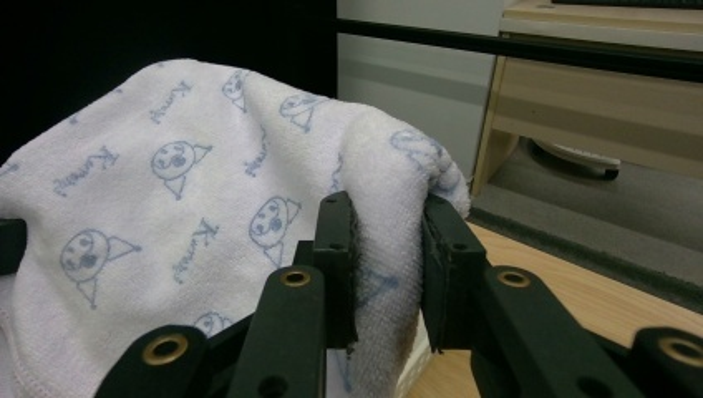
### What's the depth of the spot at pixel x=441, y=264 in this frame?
The estimated depth of the spot at pixel x=441, y=264 from the camera is 8 centimetres.

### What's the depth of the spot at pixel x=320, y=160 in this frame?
The estimated depth of the spot at pixel x=320, y=160 from the camera is 12 centimetres.

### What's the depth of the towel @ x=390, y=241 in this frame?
The estimated depth of the towel @ x=390, y=241 from the camera is 9 centimetres.

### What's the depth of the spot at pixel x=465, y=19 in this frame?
The estimated depth of the spot at pixel x=465, y=19 from the camera is 121 centimetres.

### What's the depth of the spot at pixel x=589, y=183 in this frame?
The estimated depth of the spot at pixel x=589, y=183 from the camera is 160 centimetres.

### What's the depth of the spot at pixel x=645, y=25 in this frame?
The estimated depth of the spot at pixel x=645, y=25 from the camera is 99 centimetres.

